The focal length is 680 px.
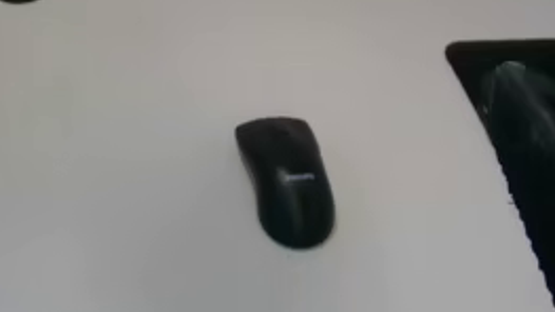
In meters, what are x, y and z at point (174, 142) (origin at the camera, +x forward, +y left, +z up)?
(0.533, 0.082, 0.011)

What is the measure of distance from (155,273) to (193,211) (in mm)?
58

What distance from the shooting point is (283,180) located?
1.585 feet

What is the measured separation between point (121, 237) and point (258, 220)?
99 mm

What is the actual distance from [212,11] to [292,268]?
28.6 centimetres

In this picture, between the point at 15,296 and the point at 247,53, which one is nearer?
the point at 15,296

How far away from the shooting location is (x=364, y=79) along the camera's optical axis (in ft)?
2.025

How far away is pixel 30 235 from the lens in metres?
0.458

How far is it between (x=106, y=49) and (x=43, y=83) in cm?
6.9

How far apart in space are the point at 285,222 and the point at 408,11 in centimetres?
30.9

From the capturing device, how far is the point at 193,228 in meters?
0.483

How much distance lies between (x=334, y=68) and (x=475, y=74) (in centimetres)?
12.7

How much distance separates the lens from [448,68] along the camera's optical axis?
2.108ft

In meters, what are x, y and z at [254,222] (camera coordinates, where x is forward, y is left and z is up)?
(0.497, 0.018, -0.047)

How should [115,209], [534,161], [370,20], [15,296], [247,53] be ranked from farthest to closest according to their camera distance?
[370,20]
[247,53]
[115,209]
[15,296]
[534,161]

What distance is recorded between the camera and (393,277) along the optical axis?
0.486 m

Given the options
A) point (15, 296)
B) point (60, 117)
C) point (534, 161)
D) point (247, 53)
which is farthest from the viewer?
point (247, 53)

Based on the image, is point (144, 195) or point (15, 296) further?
point (144, 195)

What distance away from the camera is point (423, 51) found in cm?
65.4

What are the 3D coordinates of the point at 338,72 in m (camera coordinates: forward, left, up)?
(0.617, -0.052, 0.075)

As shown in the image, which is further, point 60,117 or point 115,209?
point 60,117

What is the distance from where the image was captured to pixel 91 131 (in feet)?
1.725

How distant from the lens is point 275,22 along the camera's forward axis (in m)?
0.653
